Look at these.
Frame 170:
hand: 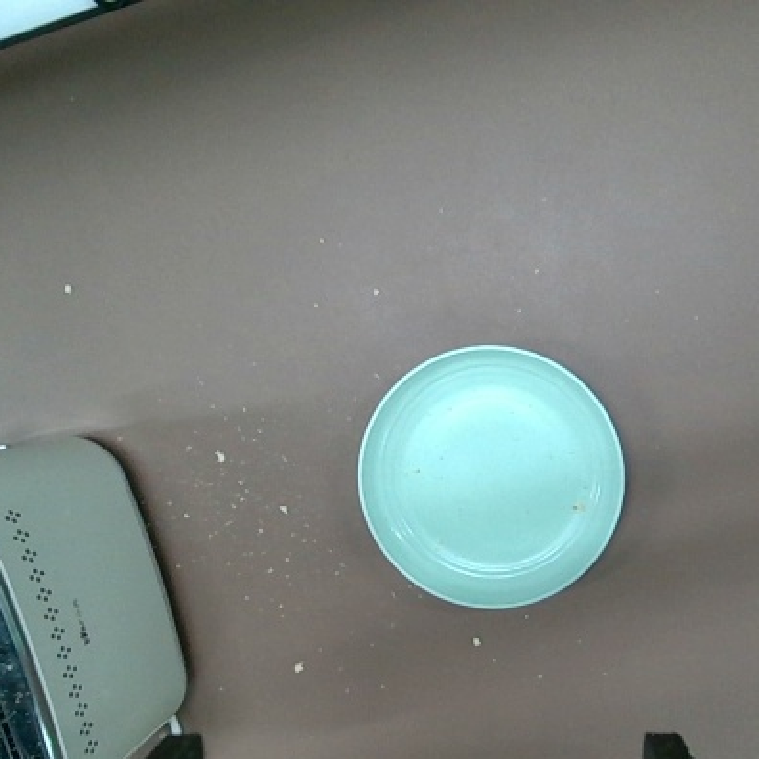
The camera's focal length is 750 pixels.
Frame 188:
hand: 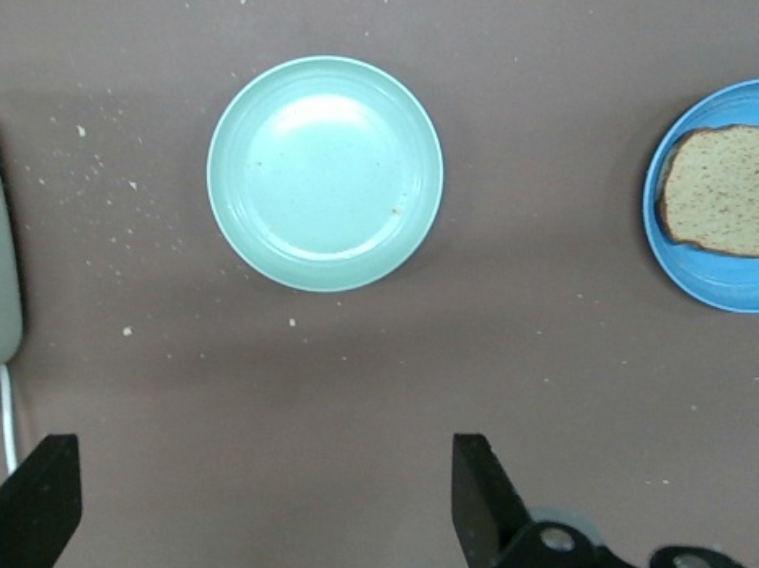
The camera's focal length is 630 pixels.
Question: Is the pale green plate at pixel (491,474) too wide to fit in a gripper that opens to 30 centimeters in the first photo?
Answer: no

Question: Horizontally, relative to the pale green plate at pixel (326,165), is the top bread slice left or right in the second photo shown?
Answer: right

